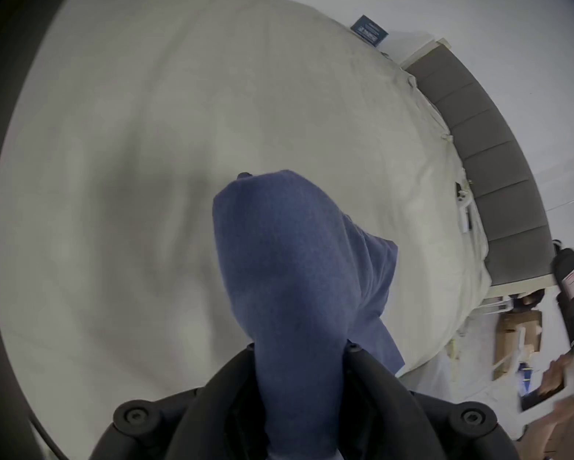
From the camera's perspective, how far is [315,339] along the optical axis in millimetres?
80

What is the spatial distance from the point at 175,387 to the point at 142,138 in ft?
0.713

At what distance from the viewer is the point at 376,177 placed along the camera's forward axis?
309mm

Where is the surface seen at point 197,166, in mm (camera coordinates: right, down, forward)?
(-84, -60, 178)

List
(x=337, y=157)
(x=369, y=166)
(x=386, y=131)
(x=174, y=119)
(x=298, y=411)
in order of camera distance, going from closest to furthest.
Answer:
(x=298, y=411), (x=174, y=119), (x=337, y=157), (x=369, y=166), (x=386, y=131)

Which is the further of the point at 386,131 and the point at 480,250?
the point at 480,250

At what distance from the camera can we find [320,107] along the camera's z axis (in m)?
0.288

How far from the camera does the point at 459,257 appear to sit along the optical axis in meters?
0.413

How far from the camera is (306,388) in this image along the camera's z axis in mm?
71

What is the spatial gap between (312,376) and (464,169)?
0.866m

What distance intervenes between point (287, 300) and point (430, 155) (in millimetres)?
591

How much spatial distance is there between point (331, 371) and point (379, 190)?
288mm

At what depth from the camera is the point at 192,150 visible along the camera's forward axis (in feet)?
0.587

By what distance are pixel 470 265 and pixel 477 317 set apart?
2163 mm

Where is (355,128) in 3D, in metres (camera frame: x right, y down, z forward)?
(0.114, -0.178, 0.319)

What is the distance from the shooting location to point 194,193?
172 mm

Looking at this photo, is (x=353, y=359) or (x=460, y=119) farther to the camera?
(x=460, y=119)

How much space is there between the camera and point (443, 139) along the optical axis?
590 millimetres

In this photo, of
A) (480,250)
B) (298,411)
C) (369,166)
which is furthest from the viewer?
(480,250)

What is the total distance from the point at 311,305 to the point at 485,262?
780mm

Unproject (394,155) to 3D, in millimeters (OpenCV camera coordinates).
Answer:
(207, -150, 358)

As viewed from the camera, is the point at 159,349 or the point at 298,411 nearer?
the point at 298,411

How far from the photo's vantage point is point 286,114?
0.818 ft
